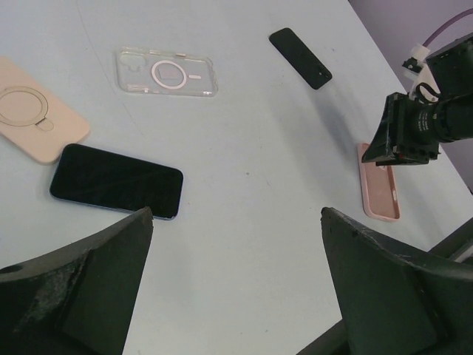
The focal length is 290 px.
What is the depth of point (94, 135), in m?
0.374
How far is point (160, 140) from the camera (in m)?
0.408
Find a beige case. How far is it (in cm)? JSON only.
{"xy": [37, 121], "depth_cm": 34.7}
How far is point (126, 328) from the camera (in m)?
0.116
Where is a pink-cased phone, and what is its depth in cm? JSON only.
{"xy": [378, 183], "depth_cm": 54.8}
